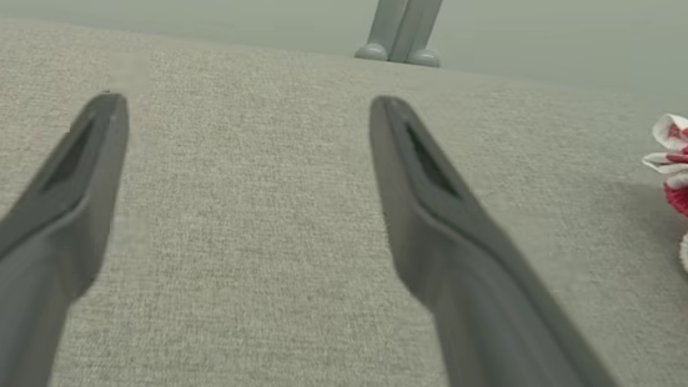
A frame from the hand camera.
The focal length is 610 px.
The spot at (502, 302) sits 0.077 metres from the camera.
The distance from the camera to the spot at (196, 232) is 0.250 metres.
The spot at (362, 341) has a depth from the camera of 0.235 metres.
The distance between the camera and the spot at (623, 43) comes out to 0.800 metres.
The distance between the lens and the spot at (219, 184) is 0.275 metres.
The distance separating the spot at (502, 302) and the spot at (362, 341) is roughly 0.163 metres.
The distance from the spot at (219, 184) to the spot at (623, 43) is 0.683 metres.
The segment joining the spot at (98, 10) and the spot at (89, 56) has a length of 0.359 metres.
